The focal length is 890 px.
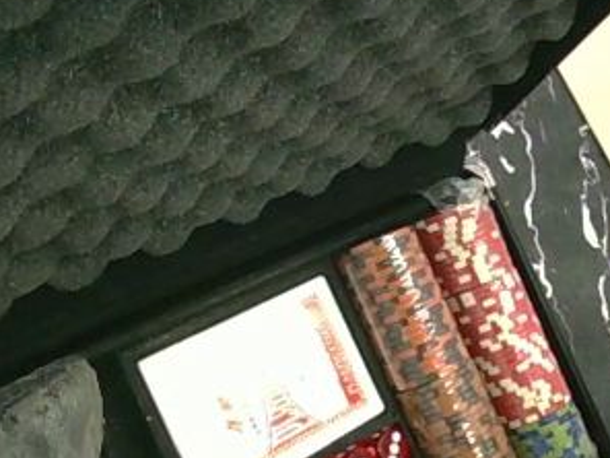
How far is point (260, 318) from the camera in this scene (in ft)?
1.22

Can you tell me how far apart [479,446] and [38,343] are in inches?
7.33

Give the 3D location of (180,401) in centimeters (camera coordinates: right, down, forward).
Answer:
(-4.8, 6.7, 34.8)

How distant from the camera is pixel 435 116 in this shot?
40.1cm

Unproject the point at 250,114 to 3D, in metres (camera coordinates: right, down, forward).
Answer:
(-0.016, -0.035, 0.277)

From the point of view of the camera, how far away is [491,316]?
400 millimetres

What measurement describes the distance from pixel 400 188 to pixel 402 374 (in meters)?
0.08

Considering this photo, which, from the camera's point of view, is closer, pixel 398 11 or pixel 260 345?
pixel 398 11

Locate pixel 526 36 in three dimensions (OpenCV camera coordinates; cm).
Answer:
(8.8, -7.6, 35.2)

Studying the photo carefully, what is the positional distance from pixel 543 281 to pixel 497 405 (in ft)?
0.32

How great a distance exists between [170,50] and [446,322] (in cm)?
21.3

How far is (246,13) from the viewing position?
8.36 inches

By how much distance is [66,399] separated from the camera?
0.13 m

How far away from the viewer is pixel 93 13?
0.613 feet

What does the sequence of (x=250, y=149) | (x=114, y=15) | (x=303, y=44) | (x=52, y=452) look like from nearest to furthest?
(x=52, y=452), (x=114, y=15), (x=303, y=44), (x=250, y=149)

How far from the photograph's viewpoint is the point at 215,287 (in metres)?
0.35

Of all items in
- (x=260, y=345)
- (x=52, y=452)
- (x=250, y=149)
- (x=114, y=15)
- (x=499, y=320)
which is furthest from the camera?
(x=499, y=320)

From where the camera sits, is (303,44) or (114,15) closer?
(114,15)

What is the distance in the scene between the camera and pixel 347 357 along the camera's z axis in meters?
0.38

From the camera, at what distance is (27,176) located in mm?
241

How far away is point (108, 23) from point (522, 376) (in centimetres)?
27.3

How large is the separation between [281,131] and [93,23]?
4.74 inches
